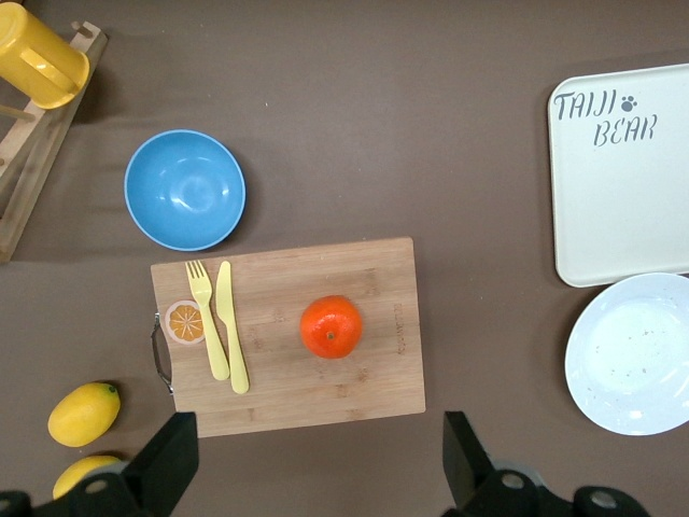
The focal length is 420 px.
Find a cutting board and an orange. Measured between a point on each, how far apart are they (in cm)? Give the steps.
Cutting board: at (299, 388), depth ≈ 54.6 cm
Orange: at (331, 325), depth ≈ 47.6 cm
Difference in the image plane ≈ 10.2 cm
Depth difference = 54.6 - 47.6 = 7.0 cm
Straight-line distance = √(difference in the image plane² + depth difference²) = √(10.2² + 7.0²) = 12.4 cm
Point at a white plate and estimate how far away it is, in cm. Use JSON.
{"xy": [628, 347], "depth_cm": 56.8}
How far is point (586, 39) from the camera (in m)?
0.512
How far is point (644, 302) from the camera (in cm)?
55.4
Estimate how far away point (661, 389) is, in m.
0.575
